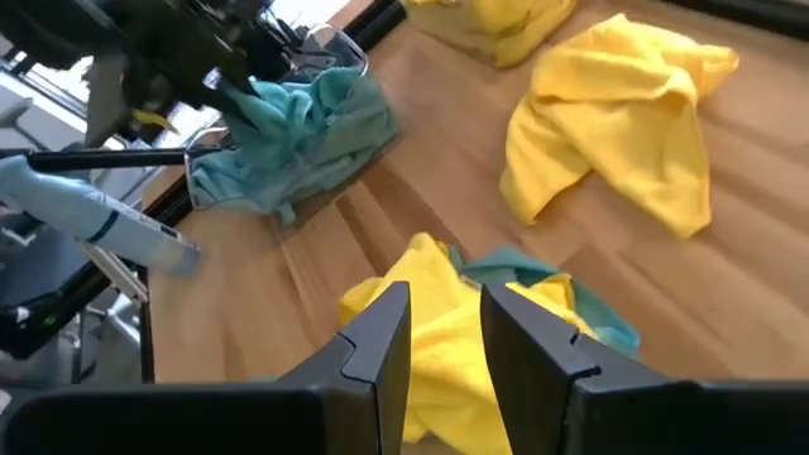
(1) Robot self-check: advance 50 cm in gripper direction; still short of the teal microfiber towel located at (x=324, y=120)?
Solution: Nope.
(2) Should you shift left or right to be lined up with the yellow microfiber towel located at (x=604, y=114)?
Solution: right
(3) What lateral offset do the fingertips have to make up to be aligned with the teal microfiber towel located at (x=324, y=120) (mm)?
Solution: left: 114
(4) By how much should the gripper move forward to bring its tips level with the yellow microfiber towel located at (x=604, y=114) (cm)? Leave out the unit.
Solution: 28.1
